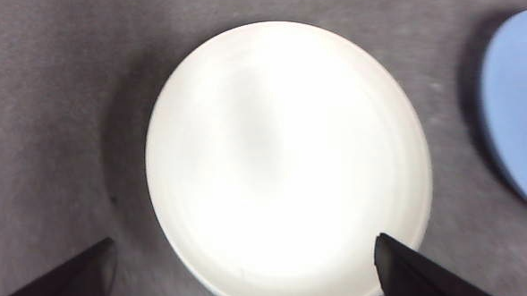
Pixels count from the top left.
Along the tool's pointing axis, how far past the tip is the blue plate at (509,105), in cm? About 24.1 cm.
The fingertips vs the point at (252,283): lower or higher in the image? Higher.
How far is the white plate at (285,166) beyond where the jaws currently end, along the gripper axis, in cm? About 17.0 cm.
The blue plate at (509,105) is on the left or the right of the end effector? Right.
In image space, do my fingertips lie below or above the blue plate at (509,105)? Below.
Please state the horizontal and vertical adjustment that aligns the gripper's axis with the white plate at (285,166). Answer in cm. 2.7 cm to the right; 4.5 cm down.
